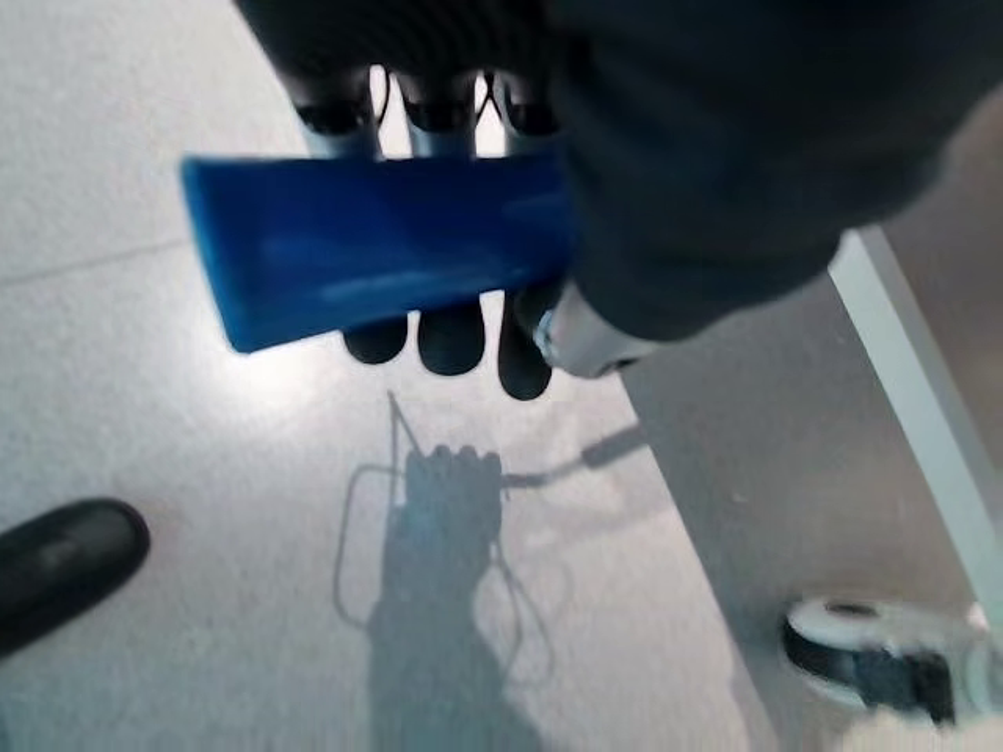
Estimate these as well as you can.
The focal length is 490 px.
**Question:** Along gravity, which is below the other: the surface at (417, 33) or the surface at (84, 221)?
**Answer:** Of the surface at (417, 33) and the surface at (84, 221), the surface at (84, 221) is lower.

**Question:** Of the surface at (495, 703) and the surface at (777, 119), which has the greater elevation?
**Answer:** The one that's higher is the surface at (777, 119).

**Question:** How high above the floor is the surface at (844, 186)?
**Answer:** Measured up from the floor, the surface at (844, 186) is at 14.8 in.

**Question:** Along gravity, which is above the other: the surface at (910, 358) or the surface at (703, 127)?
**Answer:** The one that's higher is the surface at (703, 127).

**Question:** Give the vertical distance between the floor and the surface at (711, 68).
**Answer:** The surface at (711, 68) is 15.1 in above the floor.

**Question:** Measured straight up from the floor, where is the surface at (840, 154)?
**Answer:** Measured up from the floor, the surface at (840, 154) is at 15.0 in.

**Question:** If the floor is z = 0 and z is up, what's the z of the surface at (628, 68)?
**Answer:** Measured up from the floor, the surface at (628, 68) is at 14.8 in.

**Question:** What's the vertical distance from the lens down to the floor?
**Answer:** The camera is 16.5 in above the floor.

